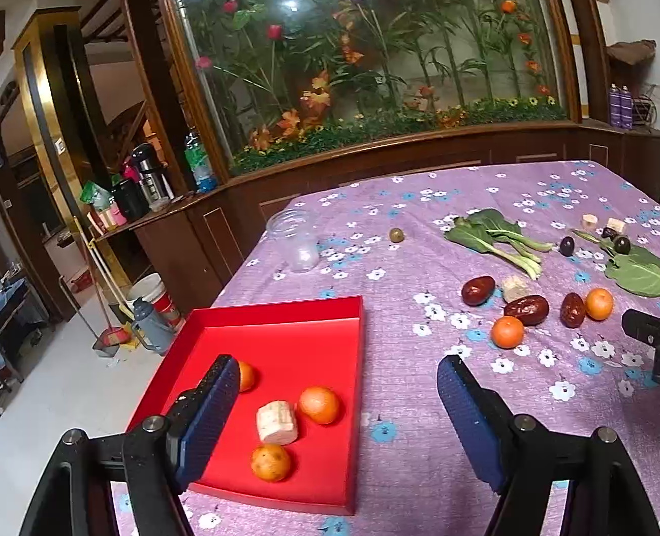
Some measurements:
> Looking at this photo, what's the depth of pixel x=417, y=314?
350 millimeters
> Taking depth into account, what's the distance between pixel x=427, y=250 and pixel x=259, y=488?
385 millimeters
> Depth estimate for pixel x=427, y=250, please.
455 millimeters
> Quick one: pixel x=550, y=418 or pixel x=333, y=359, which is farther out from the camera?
pixel x=333, y=359
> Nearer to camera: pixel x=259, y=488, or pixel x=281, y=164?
pixel x=259, y=488
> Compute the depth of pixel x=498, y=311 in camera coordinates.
313 millimeters
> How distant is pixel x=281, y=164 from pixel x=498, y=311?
1294 millimeters
